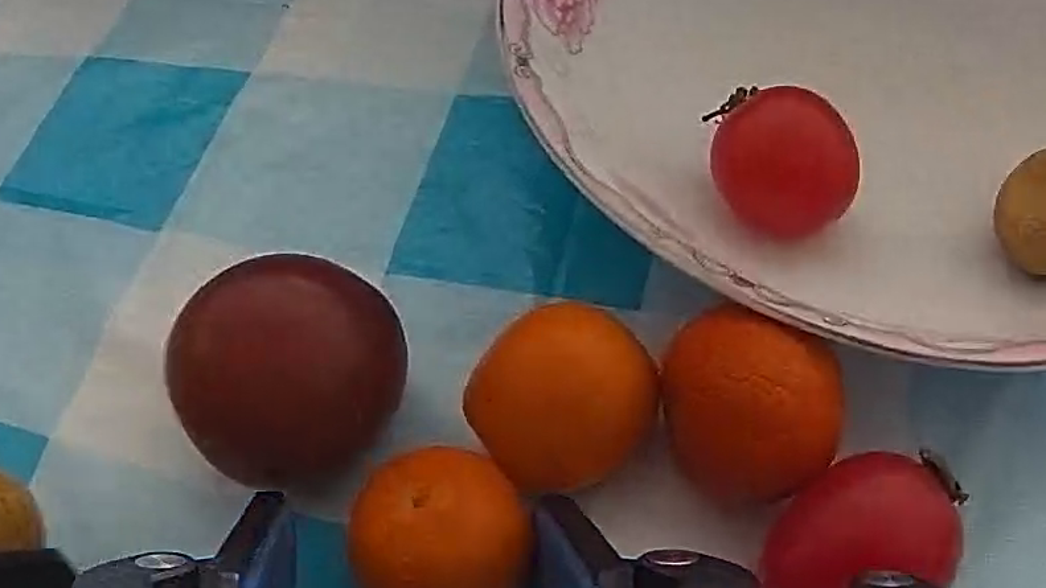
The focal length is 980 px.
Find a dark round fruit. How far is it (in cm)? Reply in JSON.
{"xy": [284, 360], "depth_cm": 15.6}
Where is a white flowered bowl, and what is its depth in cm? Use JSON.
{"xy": [976, 7], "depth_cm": 20.9}
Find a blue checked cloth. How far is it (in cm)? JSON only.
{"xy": [80, 78], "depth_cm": 25.7}
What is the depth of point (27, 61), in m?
0.265
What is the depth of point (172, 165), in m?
0.231
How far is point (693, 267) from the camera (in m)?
0.152
